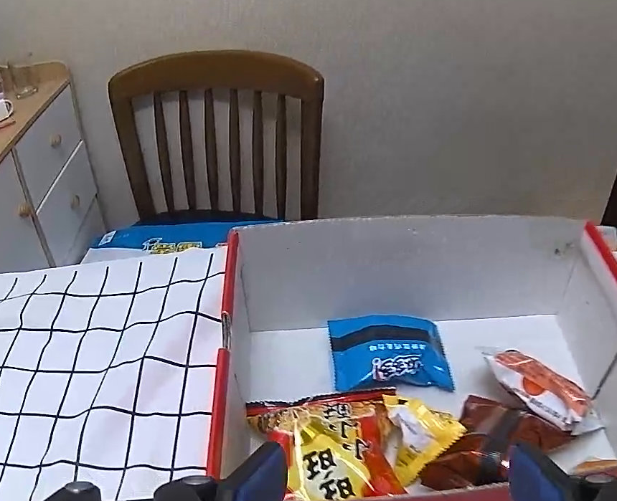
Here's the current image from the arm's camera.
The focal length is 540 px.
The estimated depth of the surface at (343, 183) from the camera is 122 centimetres.
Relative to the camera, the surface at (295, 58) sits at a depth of 104 centimetres.
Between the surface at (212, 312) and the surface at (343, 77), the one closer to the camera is the surface at (212, 312).
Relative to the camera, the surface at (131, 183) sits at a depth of 115 centimetres.
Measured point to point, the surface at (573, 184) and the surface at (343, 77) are 65 centimetres apart.
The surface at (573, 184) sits 124 centimetres from the camera.
